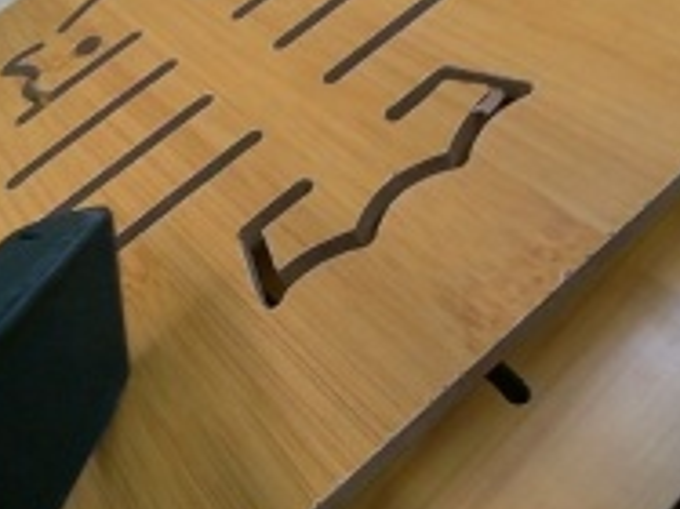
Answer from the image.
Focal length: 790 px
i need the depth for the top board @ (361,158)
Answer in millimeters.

107 mm

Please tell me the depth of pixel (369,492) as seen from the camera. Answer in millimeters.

103 mm

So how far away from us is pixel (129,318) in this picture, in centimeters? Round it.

10 cm

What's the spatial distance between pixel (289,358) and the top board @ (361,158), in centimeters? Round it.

3 cm

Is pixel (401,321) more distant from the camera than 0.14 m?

no

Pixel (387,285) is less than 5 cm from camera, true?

no

